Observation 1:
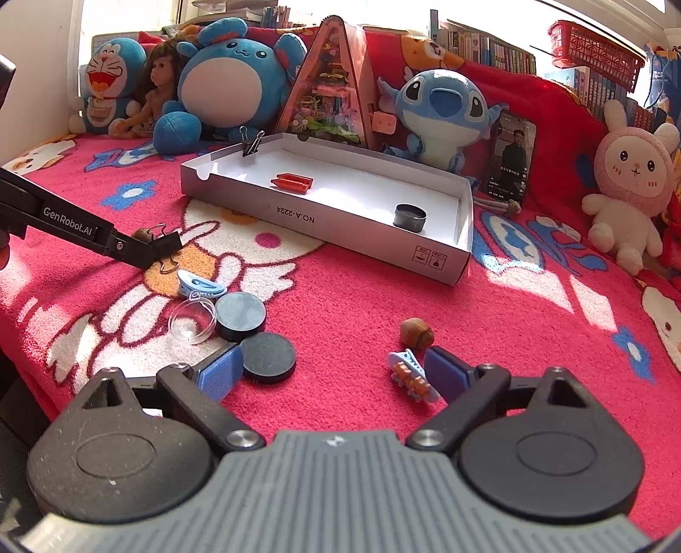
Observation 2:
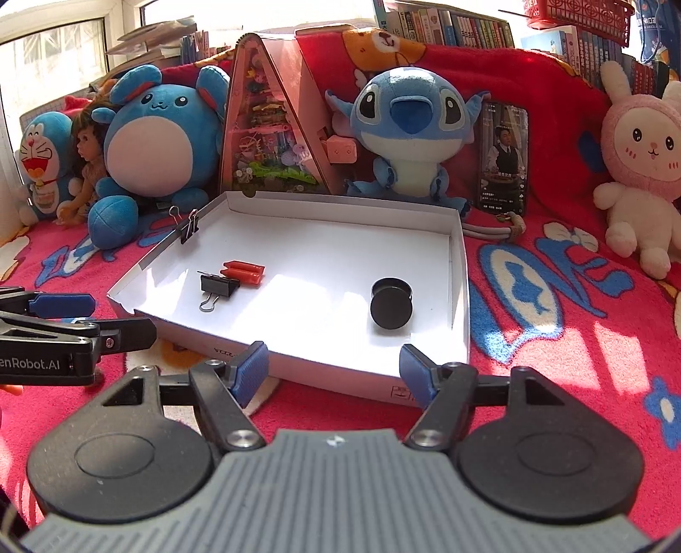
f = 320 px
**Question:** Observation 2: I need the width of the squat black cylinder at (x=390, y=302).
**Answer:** Close to 3 cm.

